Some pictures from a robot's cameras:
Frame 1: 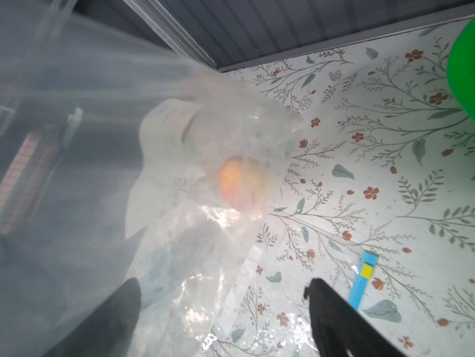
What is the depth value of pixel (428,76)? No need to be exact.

around 27 cm

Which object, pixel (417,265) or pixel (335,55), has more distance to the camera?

pixel (335,55)

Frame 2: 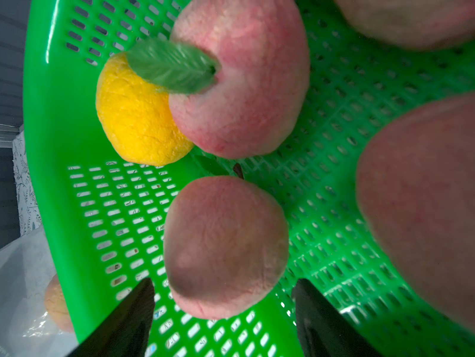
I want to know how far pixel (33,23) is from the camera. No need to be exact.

around 10 cm

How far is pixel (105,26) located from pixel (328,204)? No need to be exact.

around 17 cm

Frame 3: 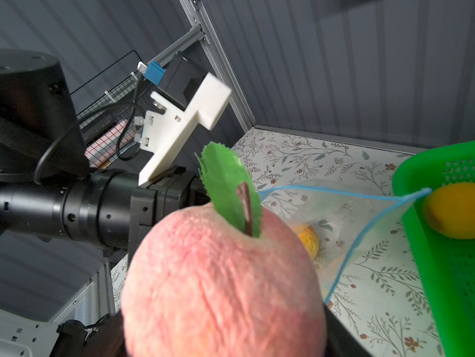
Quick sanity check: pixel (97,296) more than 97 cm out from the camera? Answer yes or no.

no

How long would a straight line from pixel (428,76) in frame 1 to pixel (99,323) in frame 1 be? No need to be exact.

around 40 cm

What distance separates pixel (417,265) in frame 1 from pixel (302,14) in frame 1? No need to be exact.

around 42 cm

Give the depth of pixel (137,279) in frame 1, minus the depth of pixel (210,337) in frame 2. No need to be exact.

13 cm

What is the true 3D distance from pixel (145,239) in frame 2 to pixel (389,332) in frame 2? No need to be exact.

around 15 cm

